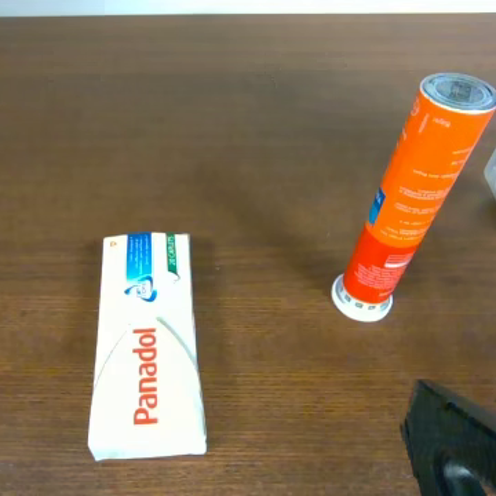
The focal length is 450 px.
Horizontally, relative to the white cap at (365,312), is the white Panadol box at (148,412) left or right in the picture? left
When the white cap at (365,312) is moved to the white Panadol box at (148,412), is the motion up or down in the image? down
